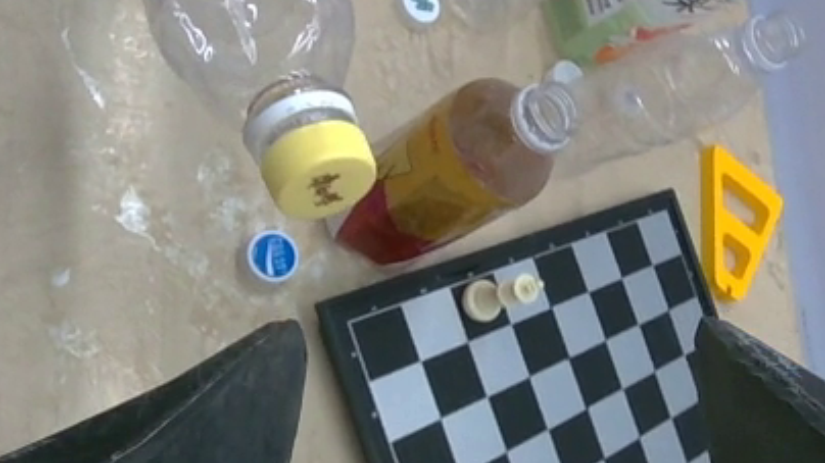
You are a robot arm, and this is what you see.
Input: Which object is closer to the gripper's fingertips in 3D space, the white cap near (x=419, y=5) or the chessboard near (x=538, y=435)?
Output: The chessboard.
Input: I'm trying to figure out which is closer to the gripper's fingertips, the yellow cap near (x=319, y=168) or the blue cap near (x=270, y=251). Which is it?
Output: The yellow cap.
